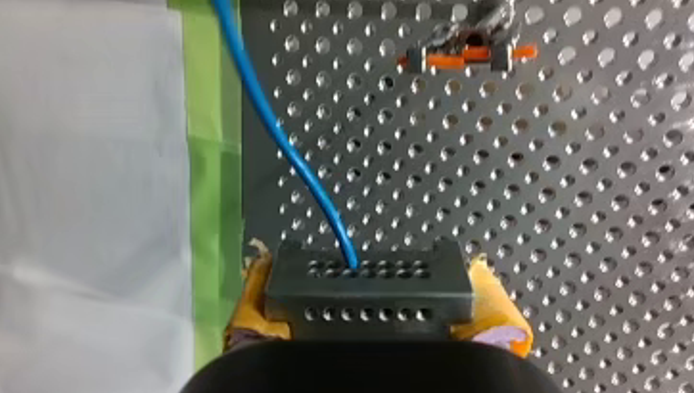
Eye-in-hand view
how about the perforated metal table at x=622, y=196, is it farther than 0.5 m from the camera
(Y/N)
N
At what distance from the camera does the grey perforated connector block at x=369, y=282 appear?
roughly 0.116 m
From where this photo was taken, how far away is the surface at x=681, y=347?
roughly 0.354 m
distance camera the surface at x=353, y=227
roughly 0.391 m
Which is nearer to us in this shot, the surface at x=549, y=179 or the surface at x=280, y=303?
the surface at x=280, y=303
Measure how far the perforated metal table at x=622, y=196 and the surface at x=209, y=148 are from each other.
roughly 0.265 m
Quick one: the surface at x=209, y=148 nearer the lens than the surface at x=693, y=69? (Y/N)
N
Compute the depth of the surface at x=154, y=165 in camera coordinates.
roughly 0.425 m
